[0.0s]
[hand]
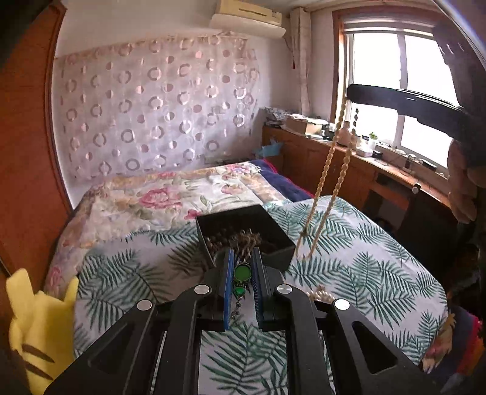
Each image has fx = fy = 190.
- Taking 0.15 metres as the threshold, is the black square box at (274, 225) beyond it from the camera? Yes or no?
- yes
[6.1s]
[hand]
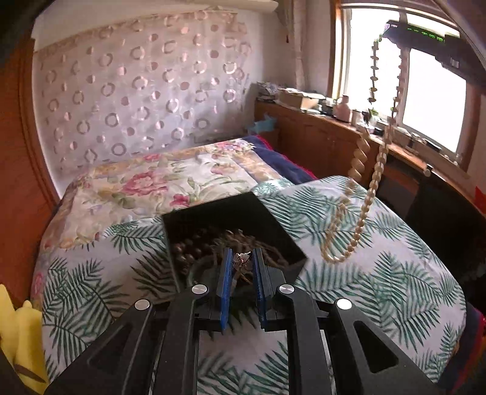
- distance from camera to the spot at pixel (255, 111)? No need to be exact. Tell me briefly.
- Roughly 2.0 metres from the viewpoint.
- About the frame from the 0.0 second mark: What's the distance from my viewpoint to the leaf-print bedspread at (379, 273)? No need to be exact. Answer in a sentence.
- The camera is 0.3 metres from the leaf-print bedspread at (379, 273).
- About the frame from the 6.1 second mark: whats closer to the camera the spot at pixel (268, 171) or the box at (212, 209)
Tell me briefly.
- Looks like the box at (212, 209).
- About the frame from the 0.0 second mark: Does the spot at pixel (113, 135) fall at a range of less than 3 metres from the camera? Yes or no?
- yes
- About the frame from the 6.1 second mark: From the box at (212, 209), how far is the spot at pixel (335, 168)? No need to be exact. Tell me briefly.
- ~1.4 metres
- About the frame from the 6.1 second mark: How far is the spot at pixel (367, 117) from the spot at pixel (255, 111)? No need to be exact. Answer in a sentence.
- It's about 1.3 metres.
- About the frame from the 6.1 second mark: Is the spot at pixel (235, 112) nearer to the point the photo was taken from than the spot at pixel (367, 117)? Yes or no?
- no
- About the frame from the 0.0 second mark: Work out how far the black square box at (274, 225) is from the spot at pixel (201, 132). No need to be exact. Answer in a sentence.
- They're about 1.9 metres apart.
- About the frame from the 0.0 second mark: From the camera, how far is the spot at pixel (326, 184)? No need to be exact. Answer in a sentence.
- It's about 1.5 metres away.
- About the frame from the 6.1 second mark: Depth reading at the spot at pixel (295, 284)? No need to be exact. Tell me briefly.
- Around 0.2 metres.
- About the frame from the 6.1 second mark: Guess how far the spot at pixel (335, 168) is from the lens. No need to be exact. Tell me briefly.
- 1.4 metres, roughly.
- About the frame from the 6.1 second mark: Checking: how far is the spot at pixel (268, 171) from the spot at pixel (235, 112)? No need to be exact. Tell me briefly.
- Around 1.3 metres, point to point.
